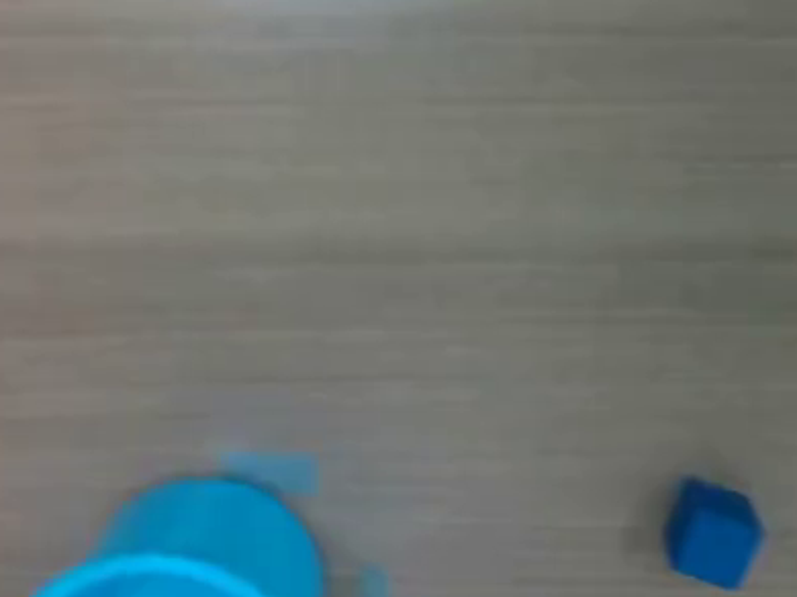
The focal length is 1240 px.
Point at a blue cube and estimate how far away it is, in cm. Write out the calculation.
Location: (712, 532)
Endpoints: (698, 577), (731, 489)
Size in pixels = sqrt((731 - 698)^2 + (577 - 489)^2) = 94 px
Physical size: about 3.5 cm
Distance = focal length * physical size / size in pixels = 1240 * 3.5 / 94 = 46.2 cm
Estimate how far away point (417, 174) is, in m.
0.434
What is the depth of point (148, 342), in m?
0.445
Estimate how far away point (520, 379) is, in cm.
45.4
